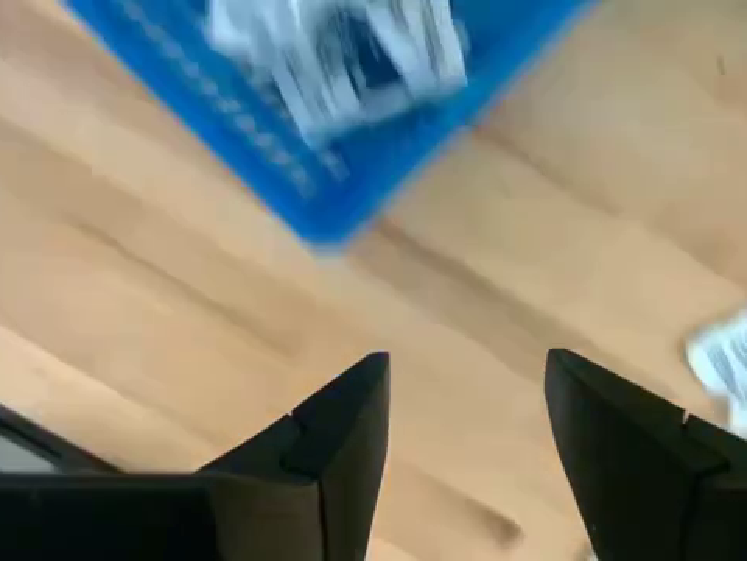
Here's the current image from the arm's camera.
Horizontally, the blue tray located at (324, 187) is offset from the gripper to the left.
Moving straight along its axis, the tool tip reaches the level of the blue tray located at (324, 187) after 5.7 centimetres.
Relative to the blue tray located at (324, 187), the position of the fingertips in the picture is lower.
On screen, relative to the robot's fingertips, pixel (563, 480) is lower.
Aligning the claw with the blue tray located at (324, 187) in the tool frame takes 3.9 centimetres to the left and 2.9 centimetres up.
